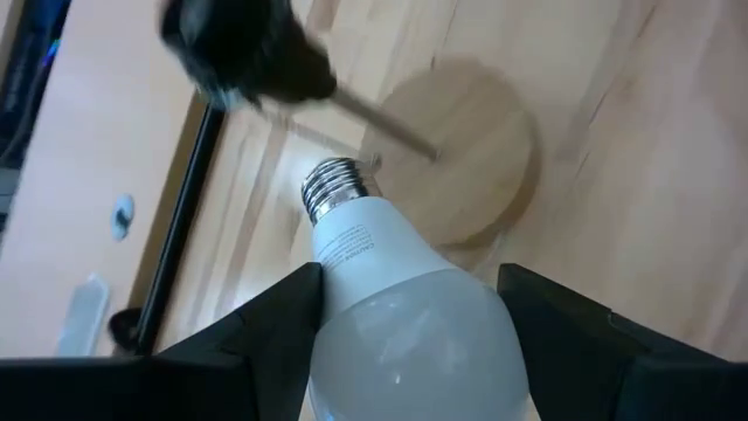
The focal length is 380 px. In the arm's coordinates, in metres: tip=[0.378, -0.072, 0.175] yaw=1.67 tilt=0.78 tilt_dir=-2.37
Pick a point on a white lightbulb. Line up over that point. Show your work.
White lightbulb: pixel (403, 333)
Spot straight below the gripper: (412, 279)
Gap right in the image ~ 0.008 m (measured in the arm's xy plane; from this camera angle, the point appears left of the landing spot)
Gap up in the image ~ -0.013 m
Image right, in the arm's axes = (cos(yaw), sin(yaw)) = (cos(1.67), sin(1.67)) = (-0.099, 0.995)
Image up, in the arm's axes = (-sin(yaw), cos(yaw)) = (-0.995, -0.099)
Move = gap right * image right + gap up * image up = 0.008 * (-0.099, 0.995) + (-0.013) * (-0.995, -0.099) = (0.012, 0.009) m
New position = tip + move = (0.378, -0.072) + (0.012, 0.009) = (0.390, -0.063) m
Distance to move = sqrt(0.012**2 + 0.009**2) = 0.015 m
Lined up before moving (within 0.02 m)? 0.015 < 0.02, so yes
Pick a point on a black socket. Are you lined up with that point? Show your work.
Black socket: pixel (240, 53)
Spot straight below the gripper: (412, 279)
Gap right in the image ~ -0.050 m
Gap up in the image ~ 0.077 m
Image right, in the arm's axes = (cos(yaw), sin(yaw)) = (cos(1.67), sin(1.67)) = (-0.099, 0.995)
Image up, in the arm's axes = (-sin(yaw), cos(yaw)) = (-0.995, -0.099)
Move = gap right * image right + gap up * image up = -0.050 * (-0.099, 0.995) + 0.077 * (-0.995, -0.099) = (-0.072, -0.057) m
New position = tip + move = (0.378, -0.072) + (-0.072, -0.057) = (0.306, -0.129) m
Distance to move = sqrt((-0.072)**2 + (-0.057)**2) = 0.092 m
Lined up (within 0.02 m)? 0.092 >= 0.02, so no
